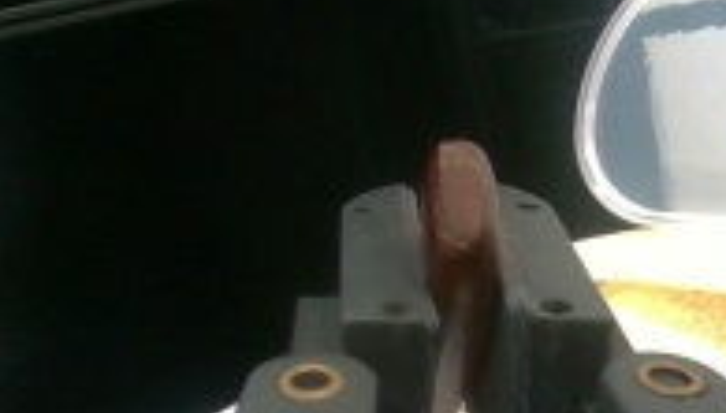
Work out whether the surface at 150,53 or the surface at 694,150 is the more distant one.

surface at 150,53

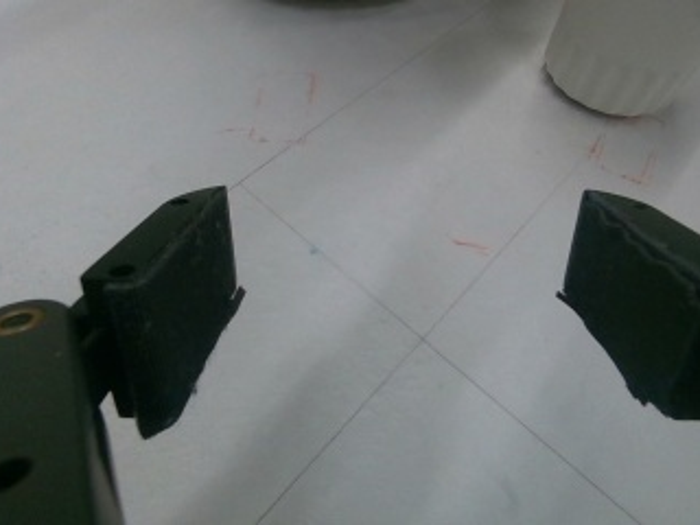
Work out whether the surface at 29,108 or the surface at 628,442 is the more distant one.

surface at 29,108

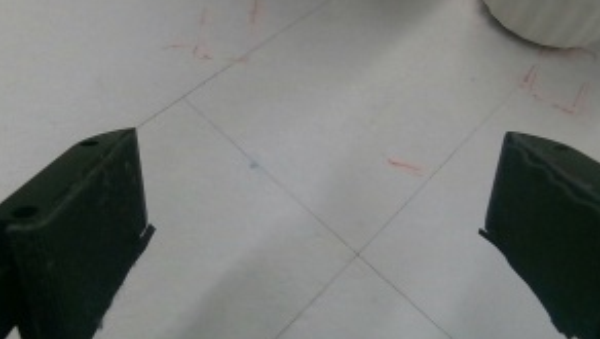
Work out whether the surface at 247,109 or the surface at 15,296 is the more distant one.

surface at 247,109

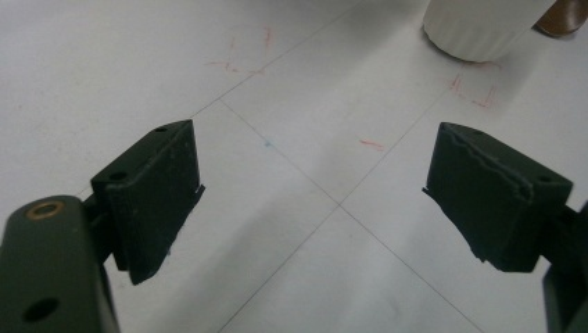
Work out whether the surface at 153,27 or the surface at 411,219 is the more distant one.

surface at 153,27

